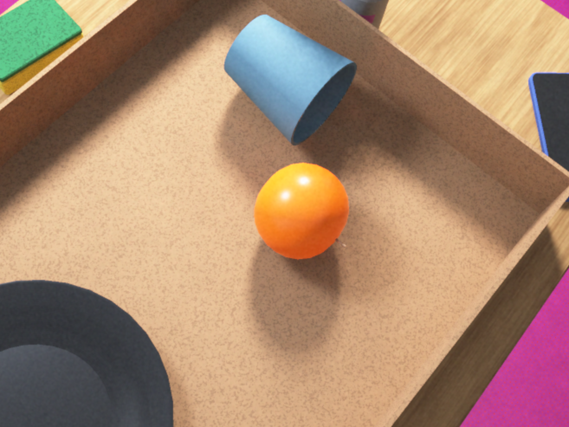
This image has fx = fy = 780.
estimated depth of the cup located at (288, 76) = 66.0 cm
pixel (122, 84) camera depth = 73.5 cm
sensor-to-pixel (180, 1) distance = 75.3 cm
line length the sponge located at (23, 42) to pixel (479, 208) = 44.7 cm
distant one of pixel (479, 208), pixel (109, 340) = Pixel (479, 208)
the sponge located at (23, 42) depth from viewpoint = 71.2 cm
